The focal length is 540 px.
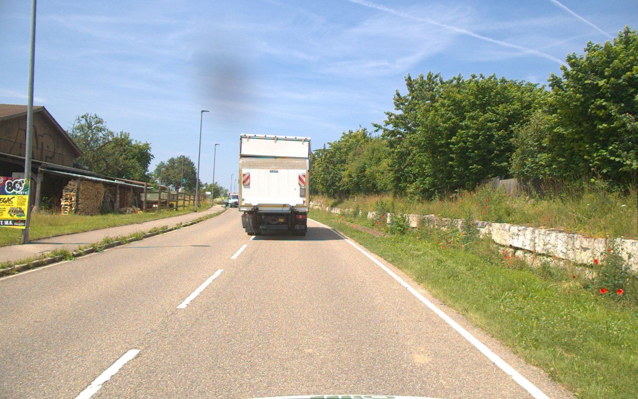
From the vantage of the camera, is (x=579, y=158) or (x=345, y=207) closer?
(x=579, y=158)

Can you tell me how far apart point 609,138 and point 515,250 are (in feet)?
10.6

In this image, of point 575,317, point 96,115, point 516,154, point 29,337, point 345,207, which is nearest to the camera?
point 29,337

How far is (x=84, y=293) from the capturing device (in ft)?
26.8

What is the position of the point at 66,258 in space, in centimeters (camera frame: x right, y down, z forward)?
(-590, 135, 1229)

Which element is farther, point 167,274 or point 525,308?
point 167,274

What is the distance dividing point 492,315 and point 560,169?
894 centimetres

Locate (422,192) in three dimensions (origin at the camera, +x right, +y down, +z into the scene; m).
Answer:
(5.52, -0.21, 30.20)

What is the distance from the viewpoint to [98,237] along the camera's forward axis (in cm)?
1664

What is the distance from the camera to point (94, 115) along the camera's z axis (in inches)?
2256

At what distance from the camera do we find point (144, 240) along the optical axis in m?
17.7

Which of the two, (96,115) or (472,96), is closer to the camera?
(472,96)

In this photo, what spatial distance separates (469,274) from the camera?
437 inches

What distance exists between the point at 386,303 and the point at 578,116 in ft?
25.6

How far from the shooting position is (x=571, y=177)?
13.6 metres

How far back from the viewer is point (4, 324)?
20.6 feet

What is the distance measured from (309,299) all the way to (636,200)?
23.5 feet

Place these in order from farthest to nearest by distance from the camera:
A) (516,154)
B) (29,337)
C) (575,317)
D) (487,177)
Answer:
(487,177), (516,154), (575,317), (29,337)

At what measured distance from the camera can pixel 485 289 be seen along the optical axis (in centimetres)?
859

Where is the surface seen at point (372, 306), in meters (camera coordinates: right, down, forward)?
(0.68, 1.49, 7.62)

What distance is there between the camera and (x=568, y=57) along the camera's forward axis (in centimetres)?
1224

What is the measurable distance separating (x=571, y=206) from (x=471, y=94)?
1181 centimetres

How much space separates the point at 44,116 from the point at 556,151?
3588cm
